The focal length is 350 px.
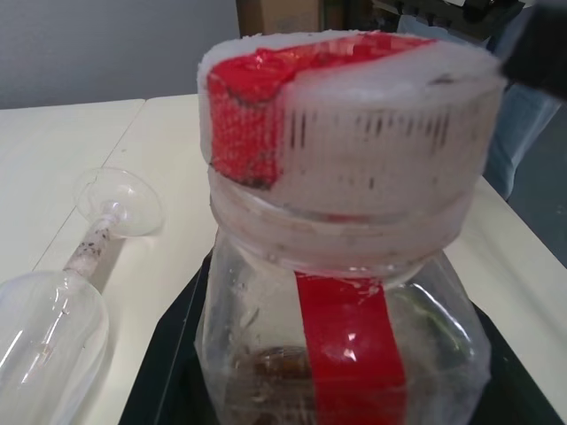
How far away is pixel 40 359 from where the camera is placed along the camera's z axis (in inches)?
8.79

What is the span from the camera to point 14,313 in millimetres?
241

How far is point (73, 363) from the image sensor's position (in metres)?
0.220

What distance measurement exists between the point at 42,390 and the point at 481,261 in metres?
0.308

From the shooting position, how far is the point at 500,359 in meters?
0.066

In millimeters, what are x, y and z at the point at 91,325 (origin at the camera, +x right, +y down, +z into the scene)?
(-132, 77, 238)

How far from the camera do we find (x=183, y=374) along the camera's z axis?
0.200ft

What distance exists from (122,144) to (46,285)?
0.276 m

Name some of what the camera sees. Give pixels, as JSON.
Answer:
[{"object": "wine glass", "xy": [61, 300]}]

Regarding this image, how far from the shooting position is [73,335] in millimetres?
234

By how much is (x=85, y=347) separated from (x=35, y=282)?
0.234 feet

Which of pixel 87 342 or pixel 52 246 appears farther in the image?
pixel 52 246

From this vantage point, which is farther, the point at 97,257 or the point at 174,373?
the point at 97,257

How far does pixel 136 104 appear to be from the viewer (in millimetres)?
592

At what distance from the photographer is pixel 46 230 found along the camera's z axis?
338 mm

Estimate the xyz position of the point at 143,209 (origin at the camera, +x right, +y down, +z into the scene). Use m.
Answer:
(-0.138, -0.003, 0.341)

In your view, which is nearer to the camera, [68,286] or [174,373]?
[174,373]

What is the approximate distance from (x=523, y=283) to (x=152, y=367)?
27.2 centimetres
